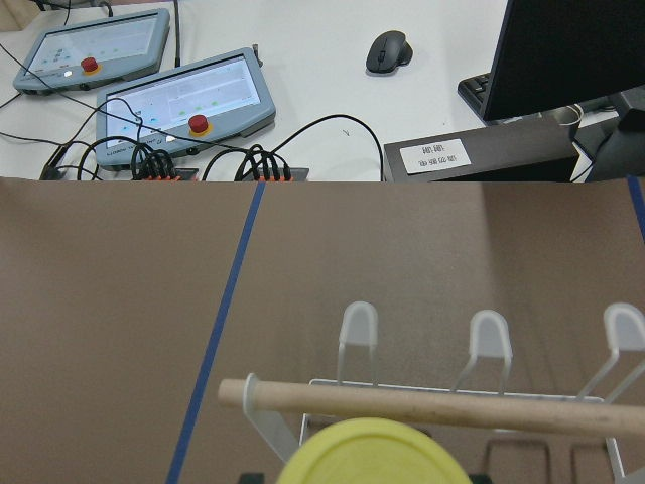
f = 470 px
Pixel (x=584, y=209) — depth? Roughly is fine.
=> About 47 cm.
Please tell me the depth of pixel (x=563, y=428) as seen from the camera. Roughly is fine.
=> I'd estimate 20 cm.
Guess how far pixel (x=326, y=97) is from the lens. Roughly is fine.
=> About 81 cm from the camera.
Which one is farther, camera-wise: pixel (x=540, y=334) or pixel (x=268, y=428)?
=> Pixel (x=540, y=334), I'd say.
